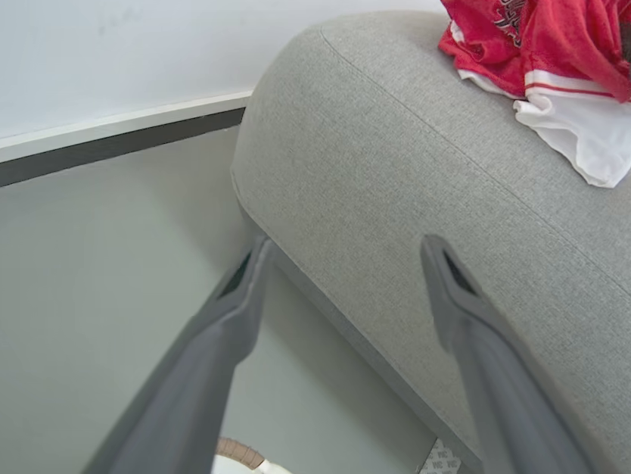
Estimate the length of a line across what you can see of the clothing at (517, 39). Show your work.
Physical span ≈ 15.9 cm
Edge pixels: (448, 24), (628, 65)
Span in the image = sqrt((628 - 448)^2 + (65 - 24)^2) = 185 px
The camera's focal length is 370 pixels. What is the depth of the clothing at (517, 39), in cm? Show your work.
Depth = focal length * physical span / span in the image = 370 * 15.9 / 185 = 31.8 cm
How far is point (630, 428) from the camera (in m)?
0.27
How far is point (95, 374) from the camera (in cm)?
37.7
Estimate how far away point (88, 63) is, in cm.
44.3
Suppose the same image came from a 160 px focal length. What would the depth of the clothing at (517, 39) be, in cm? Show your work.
Depth = focal length * physical span / span in the image = 160 * 15.9 / 185 = 13.8 cm
